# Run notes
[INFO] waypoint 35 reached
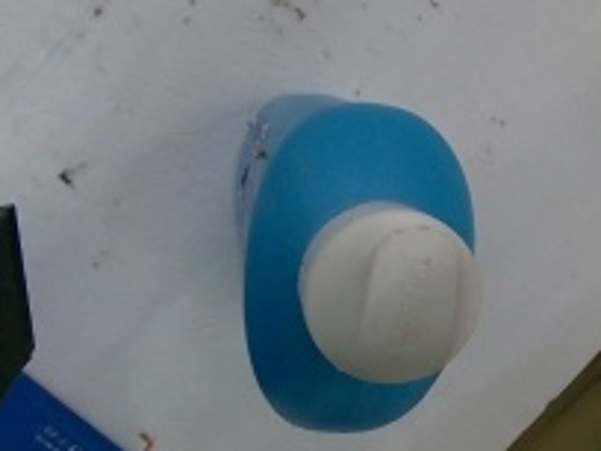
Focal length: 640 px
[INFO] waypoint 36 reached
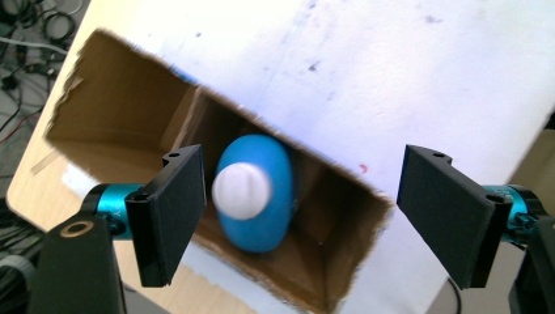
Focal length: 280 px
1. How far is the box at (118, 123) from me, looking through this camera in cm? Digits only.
28.5
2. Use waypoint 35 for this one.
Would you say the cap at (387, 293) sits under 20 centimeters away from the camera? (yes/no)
yes
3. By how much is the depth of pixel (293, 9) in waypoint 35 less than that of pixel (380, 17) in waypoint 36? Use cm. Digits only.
4.8
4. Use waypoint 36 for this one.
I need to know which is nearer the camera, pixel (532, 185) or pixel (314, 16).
pixel (314, 16)
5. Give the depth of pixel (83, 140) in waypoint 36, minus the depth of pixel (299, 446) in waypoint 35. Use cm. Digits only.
-7.3
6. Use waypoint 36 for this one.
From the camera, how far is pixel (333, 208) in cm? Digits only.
34.7
